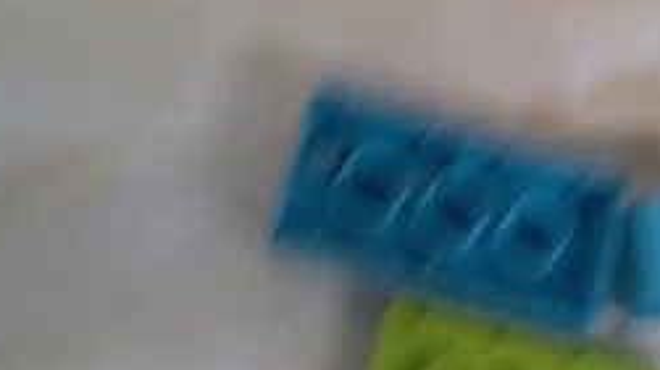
Q: To protect a centred gripper from the blue lego at pixel (435, 208), on which side should a bumper pad go, left or right?
[a] right [b] left
A: a
Q: Imagine arms parked at each side of the frame. Which arm, left or right, would need to stretch less to reach the blue lego at pixel (435, 208)?
[a] left [b] right
A: b
